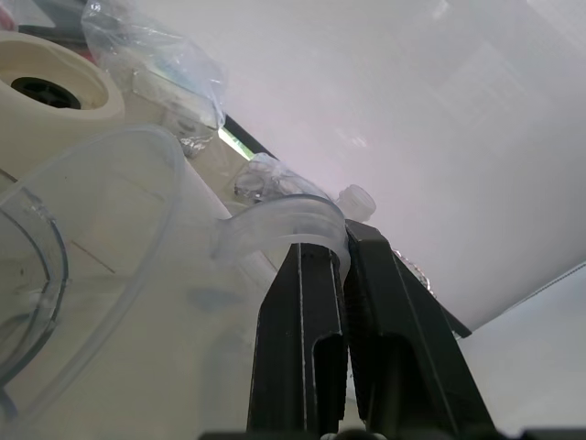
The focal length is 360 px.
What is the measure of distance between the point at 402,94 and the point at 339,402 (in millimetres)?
736

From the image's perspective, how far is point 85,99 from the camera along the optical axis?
31.2 cm

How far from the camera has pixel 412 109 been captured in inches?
28.24

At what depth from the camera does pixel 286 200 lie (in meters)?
0.086

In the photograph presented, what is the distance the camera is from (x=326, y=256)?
2.89 inches

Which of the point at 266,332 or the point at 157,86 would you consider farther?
the point at 157,86

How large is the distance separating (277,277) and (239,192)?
525mm

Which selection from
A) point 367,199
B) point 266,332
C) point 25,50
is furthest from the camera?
point 367,199

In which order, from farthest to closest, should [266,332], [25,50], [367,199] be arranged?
[367,199]
[25,50]
[266,332]

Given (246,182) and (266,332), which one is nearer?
(266,332)

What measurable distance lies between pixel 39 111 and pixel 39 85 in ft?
0.184

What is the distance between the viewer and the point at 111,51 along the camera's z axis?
1.780ft

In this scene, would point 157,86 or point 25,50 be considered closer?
point 25,50

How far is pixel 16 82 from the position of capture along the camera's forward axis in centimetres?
27.2

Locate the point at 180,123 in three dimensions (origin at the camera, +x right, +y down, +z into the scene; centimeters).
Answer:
(-17.3, -15.3, 57.4)

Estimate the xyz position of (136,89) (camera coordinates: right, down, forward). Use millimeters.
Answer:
(-233, -198, 546)

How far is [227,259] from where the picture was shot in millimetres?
77

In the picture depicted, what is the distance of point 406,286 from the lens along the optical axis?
6.7 centimetres

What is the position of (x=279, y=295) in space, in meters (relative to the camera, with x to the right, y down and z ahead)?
(-0.002, 0.014, 0.067)

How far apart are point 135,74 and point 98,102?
0.878 feet

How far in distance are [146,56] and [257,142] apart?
305mm

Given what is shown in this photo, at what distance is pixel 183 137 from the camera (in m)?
0.577

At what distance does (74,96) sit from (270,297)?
0.323 m
